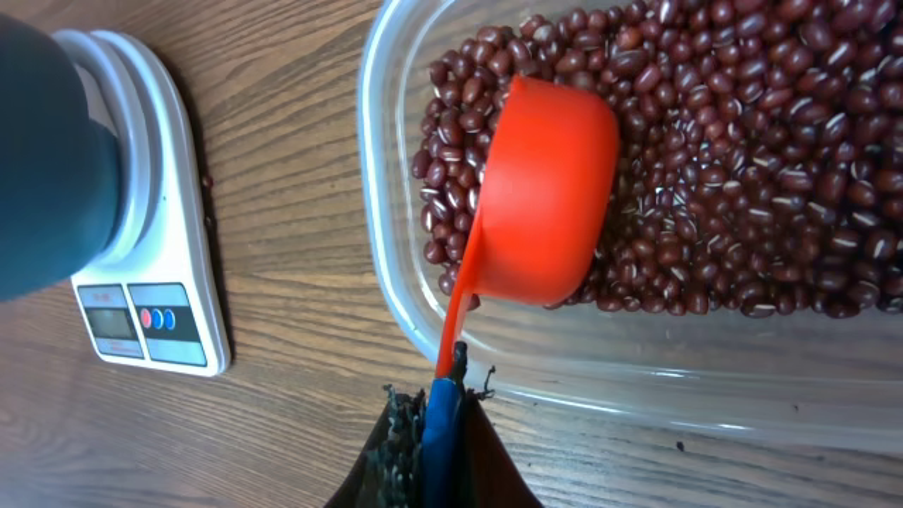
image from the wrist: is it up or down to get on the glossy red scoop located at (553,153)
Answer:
Up.
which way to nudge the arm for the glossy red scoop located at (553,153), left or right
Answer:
Right.
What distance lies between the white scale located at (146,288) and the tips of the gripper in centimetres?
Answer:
27.7 centimeters.
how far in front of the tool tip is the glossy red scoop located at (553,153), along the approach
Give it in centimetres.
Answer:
3.6 centimeters.
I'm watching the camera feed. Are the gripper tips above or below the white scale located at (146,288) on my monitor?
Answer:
Below.
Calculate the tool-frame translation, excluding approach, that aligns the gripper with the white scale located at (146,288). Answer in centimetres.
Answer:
19.5 centimeters left and 7.1 centimeters down.
